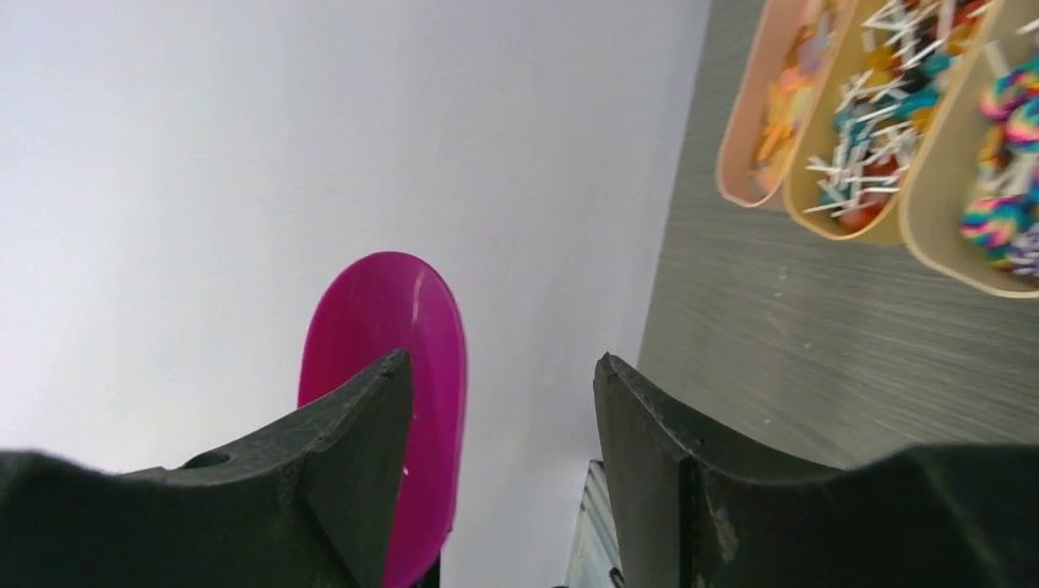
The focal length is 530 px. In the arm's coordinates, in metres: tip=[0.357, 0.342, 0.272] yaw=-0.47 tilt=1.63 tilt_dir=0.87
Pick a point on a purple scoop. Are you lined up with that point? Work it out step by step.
Purple scoop: pixel (387, 309)
Spot straight below the gripper: (502, 364)
Offset right in the picture ≈ 0.006 m (as if seen from straight overhead; perspective puts the point's pixel left of the landing spot)
Offset up in the picture ≈ 0.009 m
Picture right, in the arm's axes = (cos(yaw), sin(yaw)) = (cos(-0.47), sin(-0.47)) = (0.892, -0.453)
Picture up, in the arm's axes = (-sin(yaw), cos(yaw)) = (0.453, 0.892)
Move = offset right · picture right + offset up · picture up = 0.006 · (0.892, -0.453) + 0.009 · (0.453, 0.892) = (0.009, 0.005) m
Goal = tip + move = (0.357, 0.342) + (0.009, 0.005) = (0.366, 0.347) m
Length of the move = √(0.009² + 0.005²) = 0.010 m
Lined up (within 0.02 m)? 0.010 < 0.02, so yes
